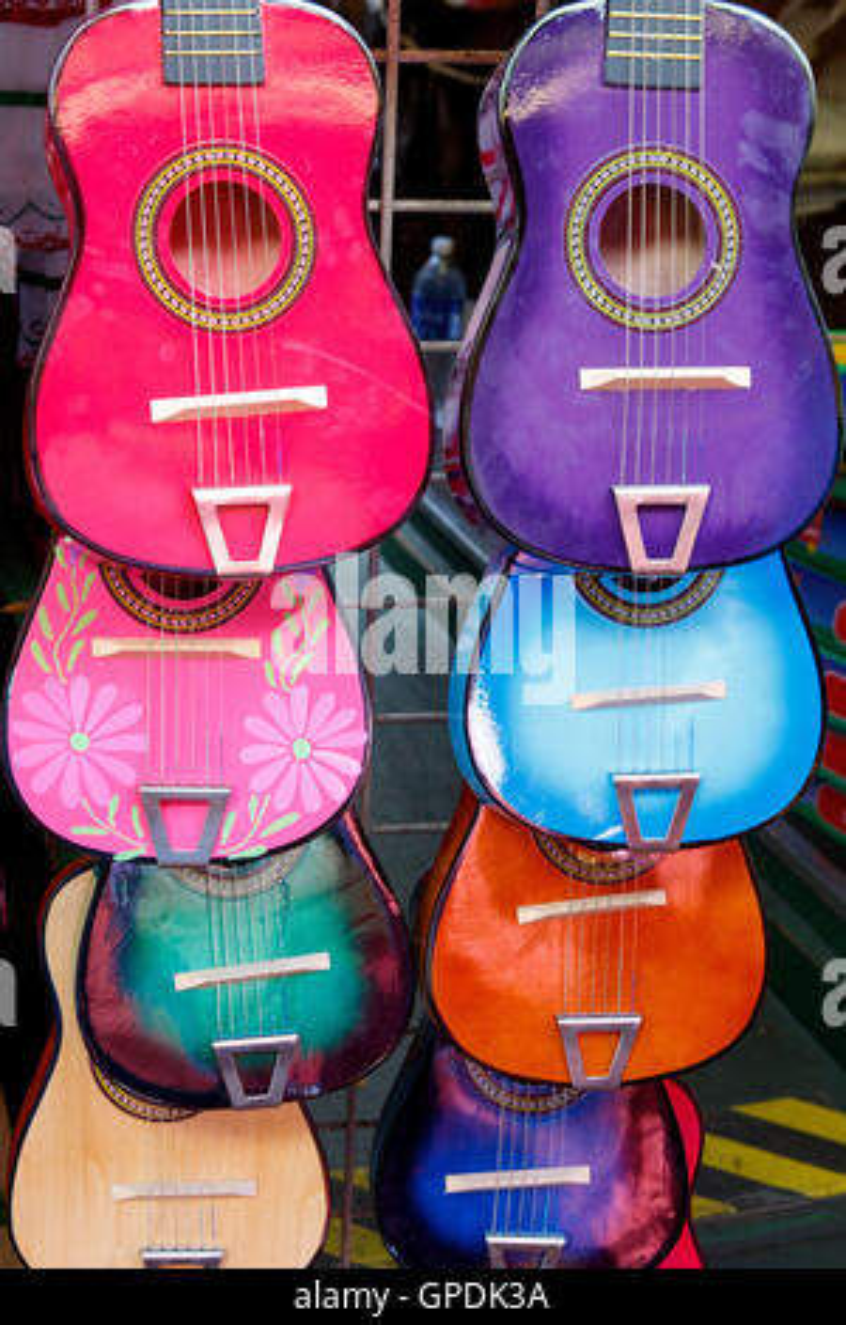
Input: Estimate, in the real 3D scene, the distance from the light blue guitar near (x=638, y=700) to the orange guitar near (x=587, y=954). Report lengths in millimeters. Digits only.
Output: 207
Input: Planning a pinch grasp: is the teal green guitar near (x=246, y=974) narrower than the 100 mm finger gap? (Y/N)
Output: N.
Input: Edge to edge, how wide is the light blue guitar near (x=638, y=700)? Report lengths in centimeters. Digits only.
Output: 25.3
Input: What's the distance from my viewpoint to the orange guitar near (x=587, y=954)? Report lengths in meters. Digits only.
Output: 1.495
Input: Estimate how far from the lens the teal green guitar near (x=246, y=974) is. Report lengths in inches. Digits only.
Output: 58.1
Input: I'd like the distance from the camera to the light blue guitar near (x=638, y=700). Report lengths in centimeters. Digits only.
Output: 140.8
